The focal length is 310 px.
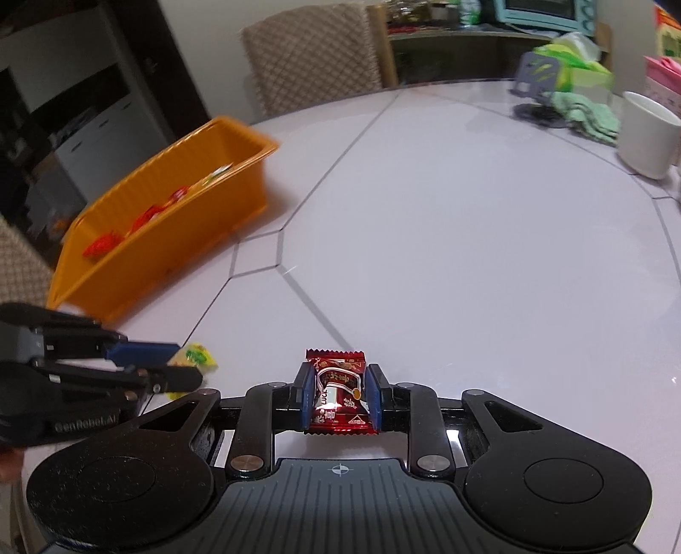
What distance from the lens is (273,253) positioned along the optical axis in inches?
10.58

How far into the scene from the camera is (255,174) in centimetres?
26.9

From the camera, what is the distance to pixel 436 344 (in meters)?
0.184

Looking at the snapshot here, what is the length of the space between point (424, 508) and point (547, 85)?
1.504 ft

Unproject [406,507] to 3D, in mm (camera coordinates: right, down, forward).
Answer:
(11, 36, 45)

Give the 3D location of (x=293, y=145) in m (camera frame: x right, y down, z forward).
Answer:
(-0.064, -0.206, 0.400)

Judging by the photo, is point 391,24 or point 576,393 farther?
point 391,24

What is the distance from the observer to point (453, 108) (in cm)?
38.3

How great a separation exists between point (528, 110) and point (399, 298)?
0.387 meters

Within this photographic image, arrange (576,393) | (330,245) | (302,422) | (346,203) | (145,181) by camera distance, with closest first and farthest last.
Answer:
(302,422), (576,393), (330,245), (346,203), (145,181)

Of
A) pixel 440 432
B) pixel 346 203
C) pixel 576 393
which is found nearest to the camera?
pixel 440 432

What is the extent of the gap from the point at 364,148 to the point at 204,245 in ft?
0.694

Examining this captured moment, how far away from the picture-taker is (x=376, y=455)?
153 mm

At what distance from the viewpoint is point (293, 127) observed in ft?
1.470

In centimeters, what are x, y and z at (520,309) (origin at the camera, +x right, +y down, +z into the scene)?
(11.7, 0.9, 18.3)

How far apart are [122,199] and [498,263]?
452 mm

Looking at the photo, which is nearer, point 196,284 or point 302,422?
point 302,422

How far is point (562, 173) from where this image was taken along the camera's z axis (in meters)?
0.253

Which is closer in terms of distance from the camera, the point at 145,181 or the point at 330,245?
the point at 330,245

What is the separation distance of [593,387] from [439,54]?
1381 millimetres

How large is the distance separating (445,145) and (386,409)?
32.0 cm

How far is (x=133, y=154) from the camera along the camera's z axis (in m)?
2.159

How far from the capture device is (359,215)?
27.3 centimetres
